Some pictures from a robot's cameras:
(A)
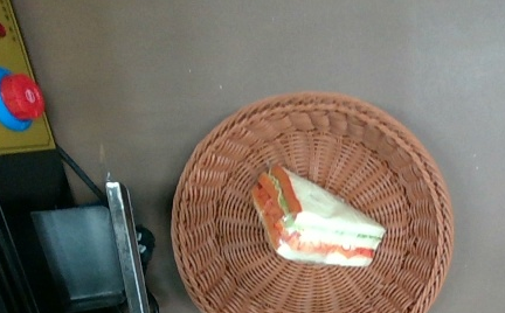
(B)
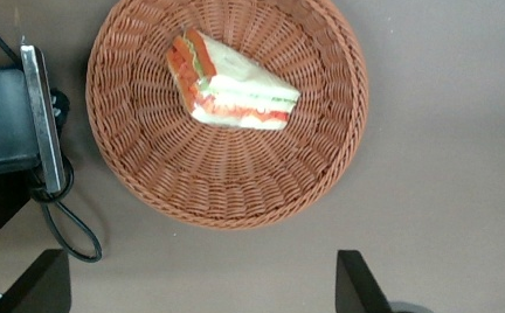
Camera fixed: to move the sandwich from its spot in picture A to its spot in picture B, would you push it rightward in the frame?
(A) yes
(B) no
(B)

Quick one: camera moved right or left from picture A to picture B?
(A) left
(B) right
(B)

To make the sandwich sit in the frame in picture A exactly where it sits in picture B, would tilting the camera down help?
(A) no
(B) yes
(B)

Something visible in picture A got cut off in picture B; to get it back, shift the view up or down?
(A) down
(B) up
(B)

